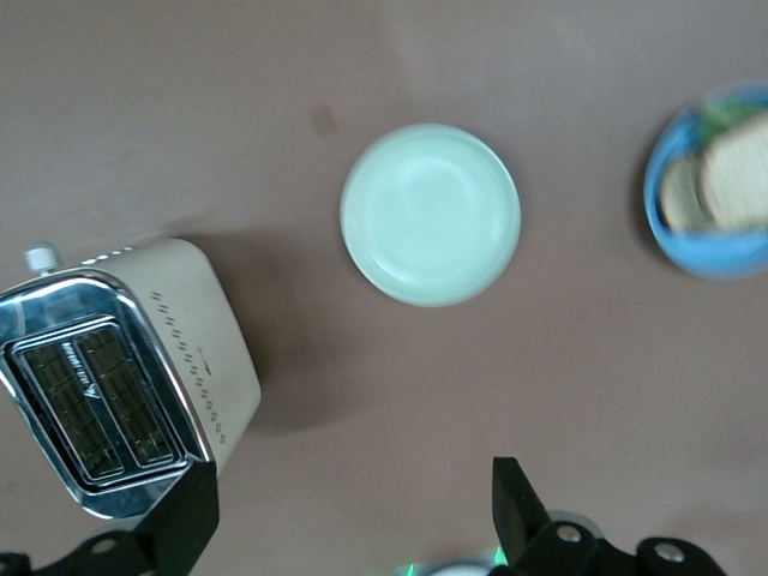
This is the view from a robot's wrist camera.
**From the camera, how far is the blue plate at column 711, row 255? Round it.**
~54 centimetres.

**Would a 40 centimetres slot accommodate the mint-green plate at column 430, row 204 widthwise? (Y/N)**
Y.

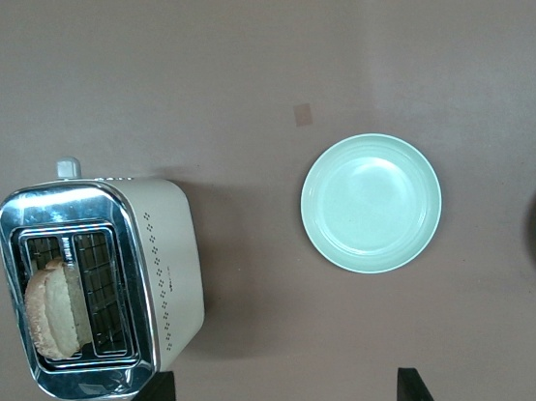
**From the camera, how far is the toaster? Round it.**
~39 centimetres.

**Would a 50 centimetres slot accommodate the round pale mint-green plate widthwise? (Y/N)**
Y.

